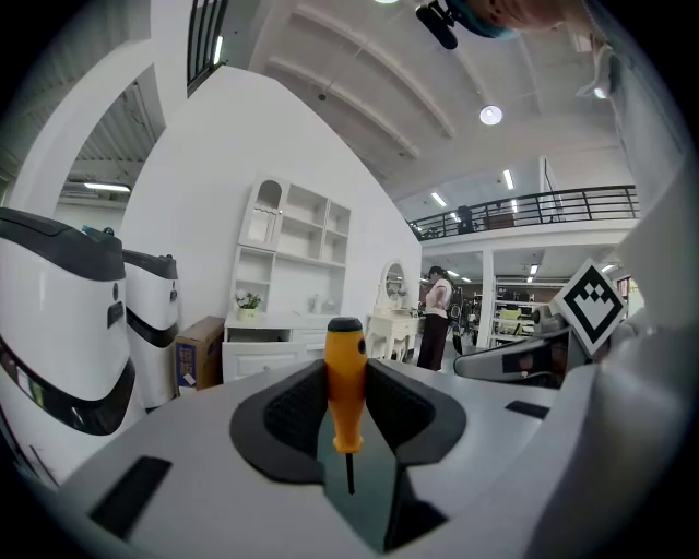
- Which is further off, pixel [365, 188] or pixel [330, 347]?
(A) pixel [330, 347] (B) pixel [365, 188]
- (B)
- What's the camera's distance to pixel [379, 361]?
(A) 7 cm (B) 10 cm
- (B)
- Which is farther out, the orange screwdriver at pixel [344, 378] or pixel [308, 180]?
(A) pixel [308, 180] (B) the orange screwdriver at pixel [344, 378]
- (A)
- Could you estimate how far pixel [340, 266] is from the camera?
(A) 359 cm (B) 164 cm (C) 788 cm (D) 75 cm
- (B)
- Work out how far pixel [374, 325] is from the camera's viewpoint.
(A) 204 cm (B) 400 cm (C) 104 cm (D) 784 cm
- (A)
